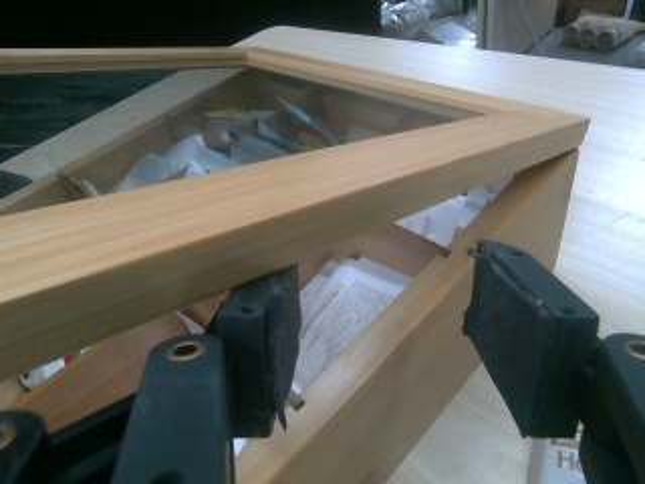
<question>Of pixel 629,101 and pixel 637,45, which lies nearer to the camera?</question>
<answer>pixel 629,101</answer>
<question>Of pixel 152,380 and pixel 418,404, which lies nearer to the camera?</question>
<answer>pixel 152,380</answer>
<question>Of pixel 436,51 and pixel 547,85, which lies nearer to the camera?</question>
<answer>pixel 547,85</answer>
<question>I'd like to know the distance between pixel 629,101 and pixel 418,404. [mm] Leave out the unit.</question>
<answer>298</answer>
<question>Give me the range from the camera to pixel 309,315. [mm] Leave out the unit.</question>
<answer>183</answer>
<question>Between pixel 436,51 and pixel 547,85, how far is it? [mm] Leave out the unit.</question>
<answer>132</answer>
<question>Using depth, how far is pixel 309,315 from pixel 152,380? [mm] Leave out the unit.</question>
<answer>123</answer>
